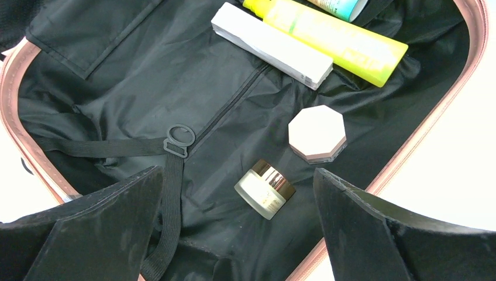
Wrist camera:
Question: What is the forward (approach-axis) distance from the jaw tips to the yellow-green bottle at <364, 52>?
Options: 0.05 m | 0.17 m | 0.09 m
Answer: 0.17 m

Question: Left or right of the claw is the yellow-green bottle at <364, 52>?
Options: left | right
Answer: right

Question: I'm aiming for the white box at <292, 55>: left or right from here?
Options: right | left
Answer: right

